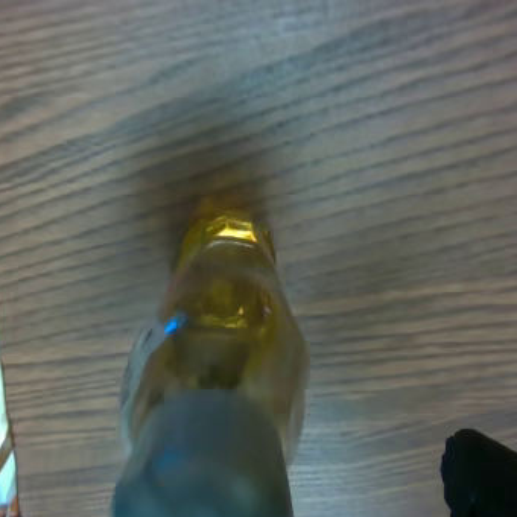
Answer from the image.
- How do I reposition the tool tip sideways and up or down so it's aimed at the yellow drink bottle near (207, 428), in cm? Positive means right and down.
= (0.0, -1.2)
